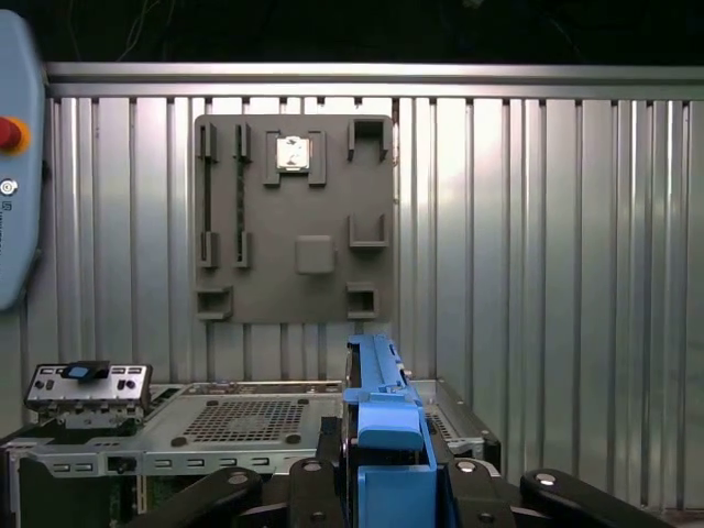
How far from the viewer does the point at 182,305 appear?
46.3 cm

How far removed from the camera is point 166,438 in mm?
314

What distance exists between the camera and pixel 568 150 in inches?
18.46

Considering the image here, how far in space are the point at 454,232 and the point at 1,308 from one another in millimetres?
468

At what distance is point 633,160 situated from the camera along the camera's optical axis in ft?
1.546

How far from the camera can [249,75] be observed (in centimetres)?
45.7

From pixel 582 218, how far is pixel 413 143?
20.2 centimetres

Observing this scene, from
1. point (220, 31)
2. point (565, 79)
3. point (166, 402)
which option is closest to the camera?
point (166, 402)

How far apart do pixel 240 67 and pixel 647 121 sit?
17.53 inches

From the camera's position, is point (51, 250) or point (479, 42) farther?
point (479, 42)

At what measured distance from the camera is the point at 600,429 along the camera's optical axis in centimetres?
47.5

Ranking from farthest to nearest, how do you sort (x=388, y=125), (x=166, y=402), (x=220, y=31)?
(x=220, y=31) → (x=388, y=125) → (x=166, y=402)

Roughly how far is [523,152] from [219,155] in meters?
0.324

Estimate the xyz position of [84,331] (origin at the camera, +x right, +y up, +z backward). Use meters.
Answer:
(-0.287, -0.066, -0.461)

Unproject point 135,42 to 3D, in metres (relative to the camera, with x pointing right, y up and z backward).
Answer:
(-0.640, 0.673, -1.272)

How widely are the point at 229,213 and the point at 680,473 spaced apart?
56.9cm

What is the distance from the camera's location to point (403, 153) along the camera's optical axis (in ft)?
1.527

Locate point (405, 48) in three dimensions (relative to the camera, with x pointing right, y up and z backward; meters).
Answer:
(0.157, 0.652, -1.277)

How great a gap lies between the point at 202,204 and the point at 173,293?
10.2cm

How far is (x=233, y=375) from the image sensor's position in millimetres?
462

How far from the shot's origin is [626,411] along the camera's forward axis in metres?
0.476

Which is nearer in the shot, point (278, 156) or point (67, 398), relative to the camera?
point (67, 398)
